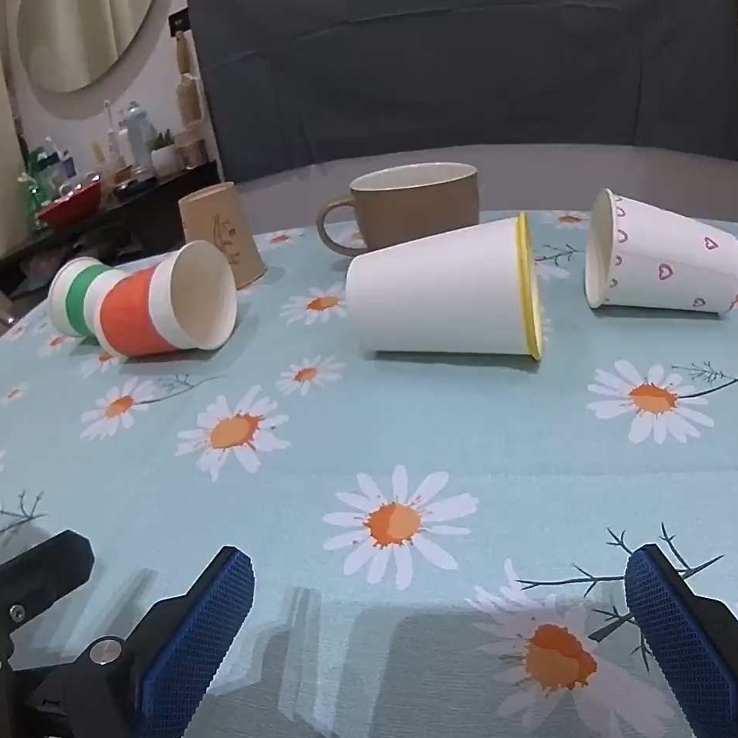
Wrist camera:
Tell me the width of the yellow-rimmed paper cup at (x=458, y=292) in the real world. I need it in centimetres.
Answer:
5.8 cm
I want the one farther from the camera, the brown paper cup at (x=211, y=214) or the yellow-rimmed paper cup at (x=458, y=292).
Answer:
the brown paper cup
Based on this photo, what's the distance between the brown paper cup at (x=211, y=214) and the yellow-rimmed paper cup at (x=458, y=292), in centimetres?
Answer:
25.2 cm
